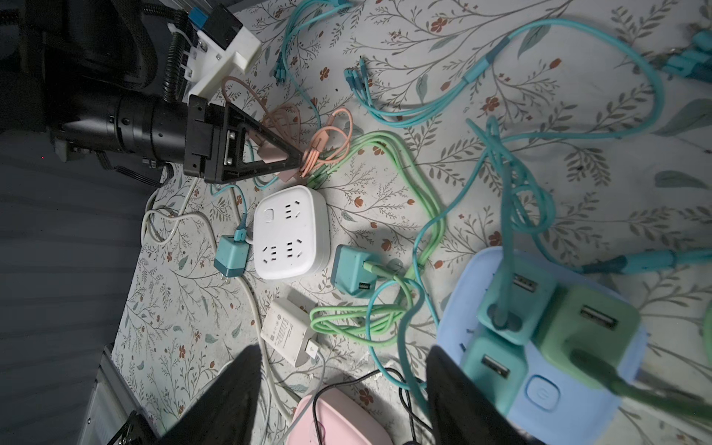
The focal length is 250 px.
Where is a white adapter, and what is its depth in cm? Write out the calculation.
Location: (290, 238)
Edge pixels: (287, 188), (293, 277)
Apparent span = √((293 - 287)² + (277 - 188)²) = 89 px
True span ≈ 9.7 cm
Distance = focal length × true span / apparent span = 250 × 9.7 / 89 = 27.2 cm
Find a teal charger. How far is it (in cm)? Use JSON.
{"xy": [535, 283], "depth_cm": 12.8}
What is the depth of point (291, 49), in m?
0.383
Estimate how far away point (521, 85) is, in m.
0.214
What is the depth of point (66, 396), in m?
0.522
